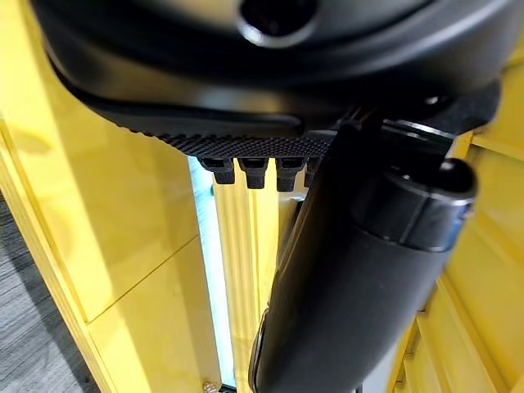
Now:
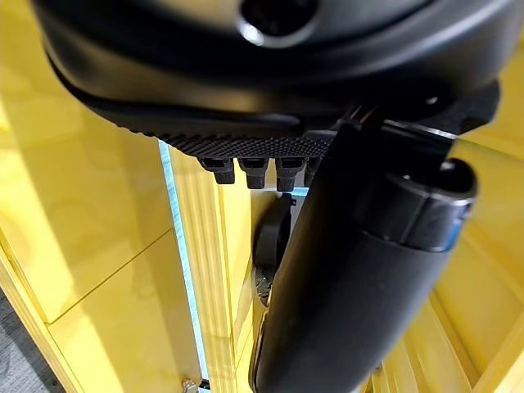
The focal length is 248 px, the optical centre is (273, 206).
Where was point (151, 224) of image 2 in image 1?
[180, 230]
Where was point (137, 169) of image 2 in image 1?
[169, 178]
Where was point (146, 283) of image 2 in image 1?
[174, 286]
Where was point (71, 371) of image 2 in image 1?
[105, 368]
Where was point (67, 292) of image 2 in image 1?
[105, 293]
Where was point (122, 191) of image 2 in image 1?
[155, 198]
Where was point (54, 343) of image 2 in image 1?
[91, 340]
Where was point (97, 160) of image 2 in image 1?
[135, 170]
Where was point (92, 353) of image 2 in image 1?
[124, 351]
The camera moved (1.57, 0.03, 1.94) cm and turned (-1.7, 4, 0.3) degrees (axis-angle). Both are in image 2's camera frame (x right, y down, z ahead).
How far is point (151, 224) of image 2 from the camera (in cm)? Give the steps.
Same point in image 1: (180, 230)
Lens distortion: small
With the camera's turn undone = (180, 230) rotated by (1.7, -4, -0.3) degrees = (160, 224)
Disparity in x = 160 − 151 = 9 px, too small to triangulate
Estimated depth ≈ 73.7 cm
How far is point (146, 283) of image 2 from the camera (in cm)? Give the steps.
Same point in image 1: (174, 286)
Lens distortion: small
With the camera's turn undone = (174, 286) rotated by (1.7, -4, -0.3) degrees = (155, 281)
Disparity in x = 155 − 146 = 9 px, too small to triangulate
Estimated depth ≈ 74.7 cm
